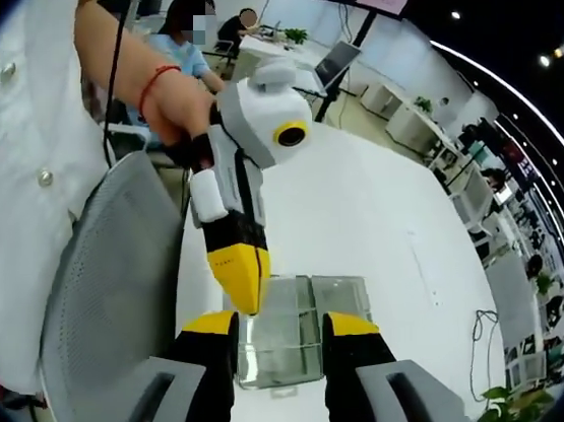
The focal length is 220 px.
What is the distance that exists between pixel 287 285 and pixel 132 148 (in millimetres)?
906

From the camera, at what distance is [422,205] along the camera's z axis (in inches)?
27.77

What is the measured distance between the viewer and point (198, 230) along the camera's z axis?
13.67 inches

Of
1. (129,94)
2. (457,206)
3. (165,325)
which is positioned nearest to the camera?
(129,94)

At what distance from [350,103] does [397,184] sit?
3.99m

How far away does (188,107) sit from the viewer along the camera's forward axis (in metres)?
0.14

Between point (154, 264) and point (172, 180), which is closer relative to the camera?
point (154, 264)

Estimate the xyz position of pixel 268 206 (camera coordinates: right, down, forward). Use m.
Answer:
(-0.027, -0.009, 0.435)

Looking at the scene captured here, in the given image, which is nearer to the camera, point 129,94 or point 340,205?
point 129,94

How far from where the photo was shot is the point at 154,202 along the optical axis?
27.5 cm

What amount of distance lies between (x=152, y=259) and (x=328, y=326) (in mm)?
276

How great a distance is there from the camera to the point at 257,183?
0.19 metres

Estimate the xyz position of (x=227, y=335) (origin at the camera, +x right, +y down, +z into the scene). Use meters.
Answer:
(-0.023, 0.053, 0.079)

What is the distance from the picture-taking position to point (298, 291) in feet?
1.07

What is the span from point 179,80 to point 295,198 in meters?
0.36

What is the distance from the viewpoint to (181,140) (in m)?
0.17

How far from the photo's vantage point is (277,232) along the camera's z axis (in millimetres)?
402

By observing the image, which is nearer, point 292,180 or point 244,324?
point 244,324

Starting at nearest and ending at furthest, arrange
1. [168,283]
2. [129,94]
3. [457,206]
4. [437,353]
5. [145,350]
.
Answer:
[129,94] → [145,350] → [168,283] → [437,353] → [457,206]

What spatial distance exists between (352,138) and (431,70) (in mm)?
5453

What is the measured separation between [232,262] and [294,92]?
0.13m

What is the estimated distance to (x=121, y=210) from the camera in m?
0.21

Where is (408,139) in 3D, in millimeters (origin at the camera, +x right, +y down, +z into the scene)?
(2388, -1375, 3413)
